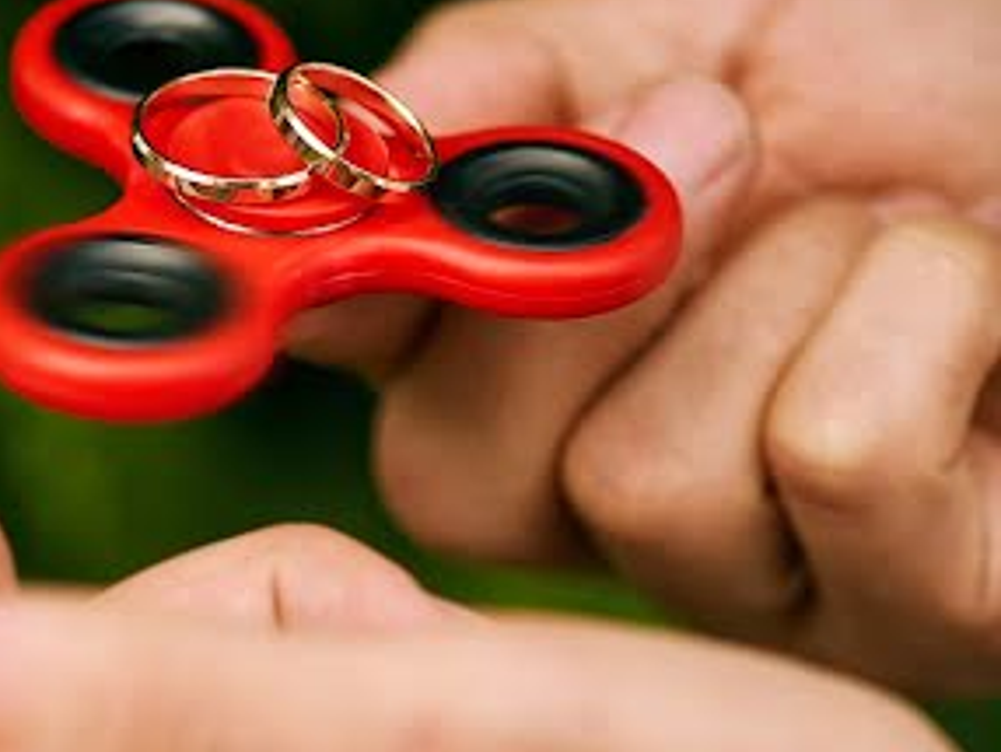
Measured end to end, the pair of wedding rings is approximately 3 cm.
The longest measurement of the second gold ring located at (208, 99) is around 2 cm.
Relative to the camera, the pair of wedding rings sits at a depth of 38 cm.
